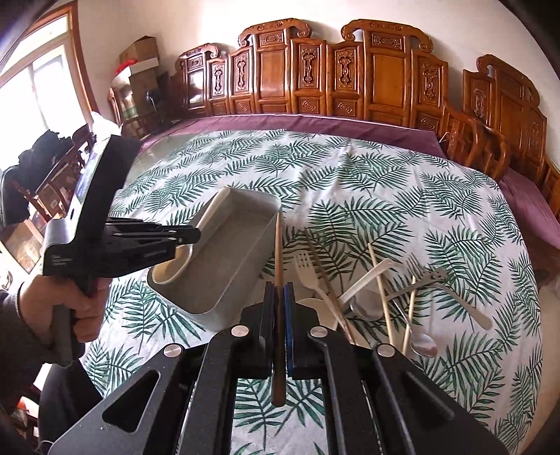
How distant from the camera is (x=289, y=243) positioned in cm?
32.4

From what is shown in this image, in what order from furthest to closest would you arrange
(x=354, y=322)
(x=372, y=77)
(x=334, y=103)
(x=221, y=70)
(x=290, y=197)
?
(x=221, y=70)
(x=334, y=103)
(x=372, y=77)
(x=290, y=197)
(x=354, y=322)

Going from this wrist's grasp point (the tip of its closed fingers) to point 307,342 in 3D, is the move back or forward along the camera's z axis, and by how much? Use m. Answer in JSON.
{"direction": "back", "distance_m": 0.053}

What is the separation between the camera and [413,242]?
0.292m

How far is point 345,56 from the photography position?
840mm

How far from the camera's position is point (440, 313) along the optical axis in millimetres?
209

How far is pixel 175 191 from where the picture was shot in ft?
1.569

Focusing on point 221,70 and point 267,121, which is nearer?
point 267,121

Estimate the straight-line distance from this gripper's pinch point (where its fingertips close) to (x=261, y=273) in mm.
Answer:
165

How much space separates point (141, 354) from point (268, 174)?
0.421m

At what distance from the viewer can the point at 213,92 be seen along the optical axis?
4.314ft

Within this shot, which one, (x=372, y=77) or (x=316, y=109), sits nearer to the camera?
(x=372, y=77)

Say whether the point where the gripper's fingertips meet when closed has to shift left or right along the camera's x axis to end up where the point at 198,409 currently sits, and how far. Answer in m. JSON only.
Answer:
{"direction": "left", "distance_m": 0.023}

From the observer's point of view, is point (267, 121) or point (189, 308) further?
point (267, 121)

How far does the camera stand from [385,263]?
258mm

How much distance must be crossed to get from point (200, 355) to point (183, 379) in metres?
0.013

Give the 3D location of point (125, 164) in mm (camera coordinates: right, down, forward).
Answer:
(-108, -51, 118)

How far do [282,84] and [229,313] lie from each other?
1.341 m

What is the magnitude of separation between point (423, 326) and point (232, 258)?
280mm

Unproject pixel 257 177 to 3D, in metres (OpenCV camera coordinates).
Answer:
(-0.048, -0.131, 0.466)

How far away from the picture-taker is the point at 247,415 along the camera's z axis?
0.546ft

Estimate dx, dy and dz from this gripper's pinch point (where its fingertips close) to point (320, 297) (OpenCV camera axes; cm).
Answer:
(5.1, 3.9, 12.8)

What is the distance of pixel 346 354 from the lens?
6.5 centimetres

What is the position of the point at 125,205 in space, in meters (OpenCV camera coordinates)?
(-0.423, -0.086, 0.482)

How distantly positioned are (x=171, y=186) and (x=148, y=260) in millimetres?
426

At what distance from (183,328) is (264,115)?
1.290 meters

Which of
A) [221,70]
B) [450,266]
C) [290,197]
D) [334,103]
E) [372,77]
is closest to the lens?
[450,266]
